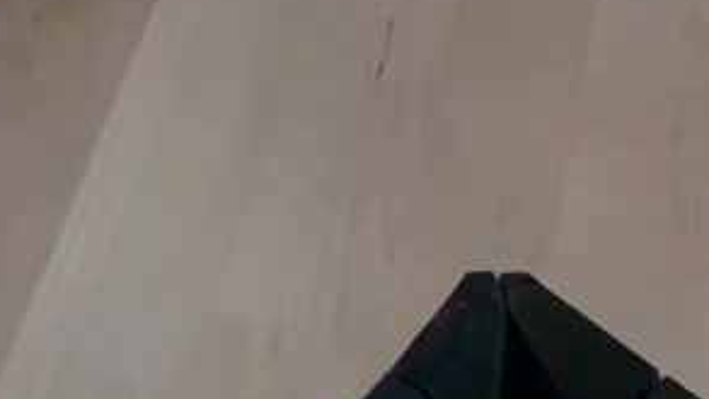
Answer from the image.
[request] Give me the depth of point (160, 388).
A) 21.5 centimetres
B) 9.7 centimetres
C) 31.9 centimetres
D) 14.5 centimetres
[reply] A)
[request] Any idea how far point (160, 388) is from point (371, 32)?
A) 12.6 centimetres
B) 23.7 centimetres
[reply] A)
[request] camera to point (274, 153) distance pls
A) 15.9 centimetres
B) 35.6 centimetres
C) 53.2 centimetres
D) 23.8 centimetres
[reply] D)
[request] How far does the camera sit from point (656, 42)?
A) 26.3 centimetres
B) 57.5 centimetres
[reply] A)
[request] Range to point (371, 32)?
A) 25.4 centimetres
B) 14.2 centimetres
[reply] A)
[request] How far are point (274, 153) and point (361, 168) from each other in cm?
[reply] 2.7 centimetres.
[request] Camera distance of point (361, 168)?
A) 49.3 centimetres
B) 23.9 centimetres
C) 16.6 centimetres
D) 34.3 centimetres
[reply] B)
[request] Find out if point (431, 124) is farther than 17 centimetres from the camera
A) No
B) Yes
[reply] B)
